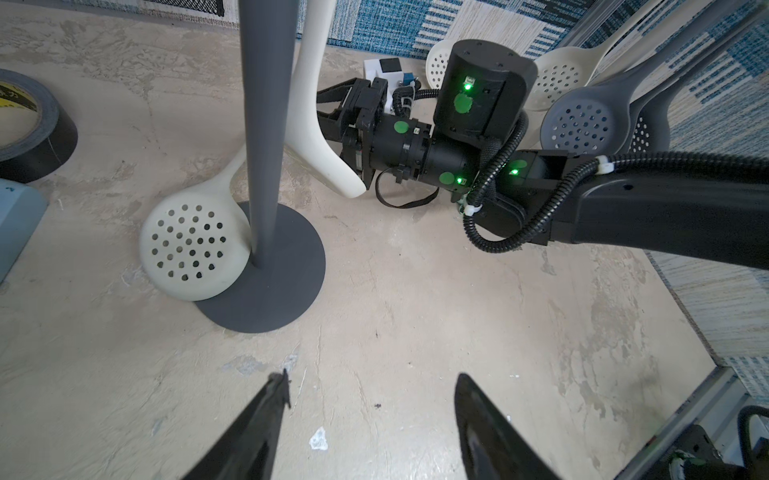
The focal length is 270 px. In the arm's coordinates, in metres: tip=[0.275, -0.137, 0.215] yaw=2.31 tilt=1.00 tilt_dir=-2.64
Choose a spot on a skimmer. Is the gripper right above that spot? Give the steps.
Skimmer: pixel (192, 245)
Going straight down, the gripper lands at: (302, 387)
Gap right in the image ≈ -0.115 m
Gap up in the image ≈ 0.107 m
Image right, in the arm's axes = (cos(yaw), sin(yaw)) = (cos(2.31), sin(2.31)) = (-0.674, 0.739)
Image up, in the arm's axes = (-sin(yaw), cos(yaw)) = (-0.739, -0.674)
Move = gap right · image right + gap up · image up = -0.115 · (-0.674, 0.739) + 0.107 · (-0.739, -0.674) = (-0.002, -0.157) m
Target = tip + move = (0.275, -0.137) + (-0.002, -0.157) = (0.273, -0.294) m
Length of the move = √((-0.002)² + (-0.157)²) = 0.157 m
Lined up (within 0.02 m)? 0.157 ≥ 0.02, so no
